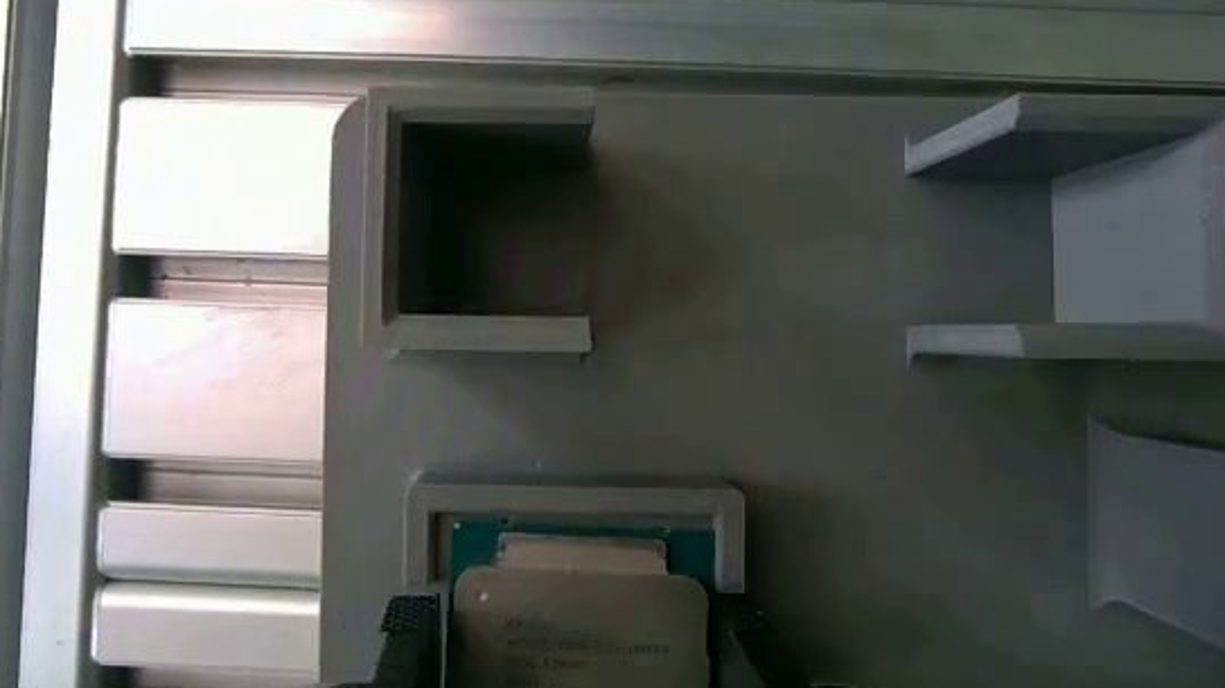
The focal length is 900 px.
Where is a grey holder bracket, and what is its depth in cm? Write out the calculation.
Position in the image: (1140, 168)
Edge pixels: (1076, 98), (1076, 359)
Apparent span = 359 - 98 = 261 px
Real span ≈ 3.8 cm
Depth = focal length · real span / apparent span = 900 · 3.8 / 261 = 13.1 cm
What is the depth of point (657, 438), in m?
0.165
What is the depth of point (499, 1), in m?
0.177
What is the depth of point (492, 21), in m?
0.177
